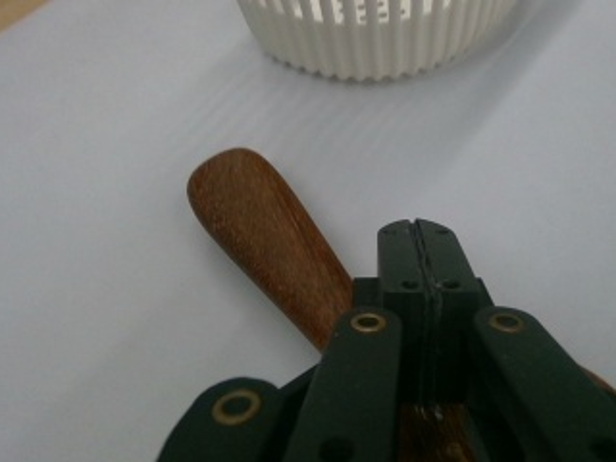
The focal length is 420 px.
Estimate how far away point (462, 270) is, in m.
0.082
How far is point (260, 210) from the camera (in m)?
0.133
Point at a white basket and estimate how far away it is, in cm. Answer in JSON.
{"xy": [347, 39], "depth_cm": 15.6}
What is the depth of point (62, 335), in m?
0.136
